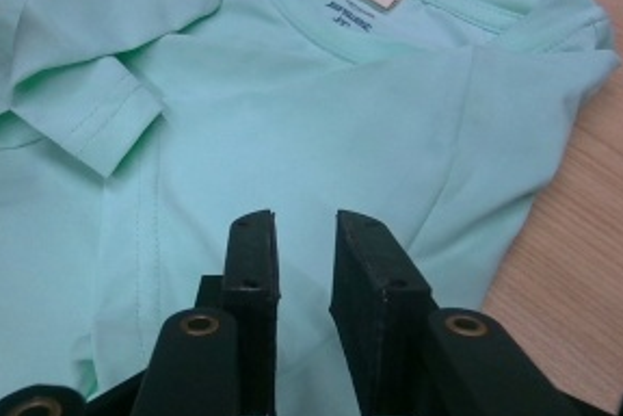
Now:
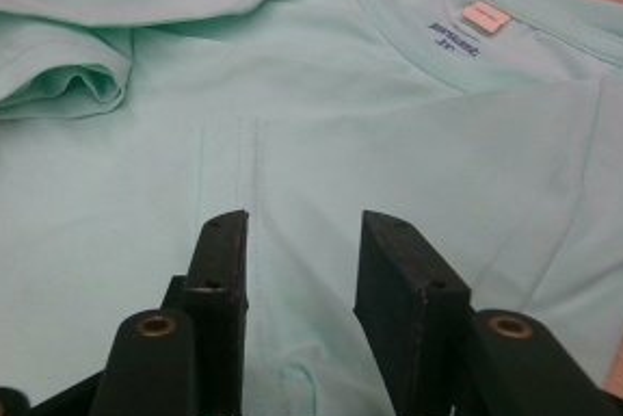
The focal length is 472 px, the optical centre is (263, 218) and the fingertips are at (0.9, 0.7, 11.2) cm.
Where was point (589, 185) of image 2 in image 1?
[463, 143]
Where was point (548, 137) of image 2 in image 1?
[427, 101]
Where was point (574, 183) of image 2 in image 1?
[449, 142]
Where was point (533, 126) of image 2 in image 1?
[414, 92]
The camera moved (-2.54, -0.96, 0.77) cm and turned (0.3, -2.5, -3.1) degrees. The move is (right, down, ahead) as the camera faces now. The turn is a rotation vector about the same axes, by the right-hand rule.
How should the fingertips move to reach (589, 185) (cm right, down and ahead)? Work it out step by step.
In image 1: (463, 143)
Lens distortion: small
Corrected for the turn = (463, 143) rotated by (-0.3, 2.5, 3.1) degrees = (491, 156)
Parallax in x = 491 − 589 = -98 px
Pixels from centre = 491 − 263 = 228 px
Depth = (focal length × move right − pixels from centre × move ahead) ÷ parallax = (472 × (-2.54) − 228 × 0.77) ÷ (-98) = (-1198.88 − 175.56) ÷ (-98) = -1374.44 ÷ (-98) = 14.0 cm
Right of the camera ≈ 9.8 cm
Down from the camera ≈ -1.0 cm
Offset = (right, down, depth) − fingertips = (9.8, -1.0, 14.0) − (0.9, 0.7, 11.2) = (8.9, -1.7, 2.8) cm
Would the fingertips close on that exact spot? no
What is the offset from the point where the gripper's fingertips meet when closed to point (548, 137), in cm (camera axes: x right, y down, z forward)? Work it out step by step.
In image 1: (427, 101)
Lens distortion: small
Corrected for the turn = (427, 101) rotated by (-0.3, 2.5, 3.1) degrees = (456, 111)
Parallax in x = 456 − 548 = -92 px
Pixels from centre = 456 − 263 = 193 px
Depth = (focal length × move right − pixels from centre × move ahead) ÷ parallax = (472 × (-2.54) − 193 × 0.77) ÷ (-92) = (-1198.88 − 148.61) ÷ (-92) = -1347.49 ÷ (-92) = 14.6 cm
Right of the camera = (x − centre x) × depth ÷ focal length = (548 − 263) × 14.6 ÷ 472 = 8.8 cm
Down from the camera = (y − centre y) × depth ÷ focal length = (137 − 218) × 14.6 ÷ 472 = -2.5 cm
Offset = (right, down, depth) − fingertips = (8.8, -2.5, 14.6) − (0.9, 0.7, 11.2) = (7.9, -3.2, 3.4) cm
Would the fingertips close on that exact spot? no
